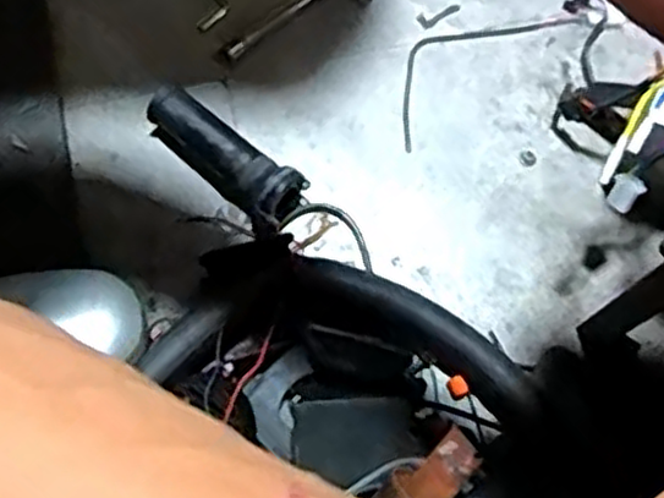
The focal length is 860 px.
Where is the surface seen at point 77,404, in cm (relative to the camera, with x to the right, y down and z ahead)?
(-5.6, 3.4, 18.8)

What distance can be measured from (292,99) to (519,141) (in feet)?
0.595

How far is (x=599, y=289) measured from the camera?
0.637 m

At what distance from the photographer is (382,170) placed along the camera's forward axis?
66.7cm

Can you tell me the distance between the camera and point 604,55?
0.708 m

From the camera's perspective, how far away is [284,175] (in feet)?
2.049

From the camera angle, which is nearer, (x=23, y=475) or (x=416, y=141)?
(x=23, y=475)

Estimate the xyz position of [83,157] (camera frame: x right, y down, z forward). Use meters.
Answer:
(-0.192, -0.071, 0.663)

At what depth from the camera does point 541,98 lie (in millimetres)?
688

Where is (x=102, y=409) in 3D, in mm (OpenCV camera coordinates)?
(-51, 36, 190)

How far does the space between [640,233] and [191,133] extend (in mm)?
346

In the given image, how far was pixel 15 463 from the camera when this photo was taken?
17.2 centimetres

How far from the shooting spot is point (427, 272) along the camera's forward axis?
0.639m

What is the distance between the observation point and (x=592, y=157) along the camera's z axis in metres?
0.667

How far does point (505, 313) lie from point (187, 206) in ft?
0.826

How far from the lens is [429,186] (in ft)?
2.180

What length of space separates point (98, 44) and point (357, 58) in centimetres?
21.4

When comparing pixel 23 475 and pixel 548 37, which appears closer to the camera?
pixel 23 475

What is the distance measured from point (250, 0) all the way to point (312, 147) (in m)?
0.150

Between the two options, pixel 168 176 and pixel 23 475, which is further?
pixel 168 176
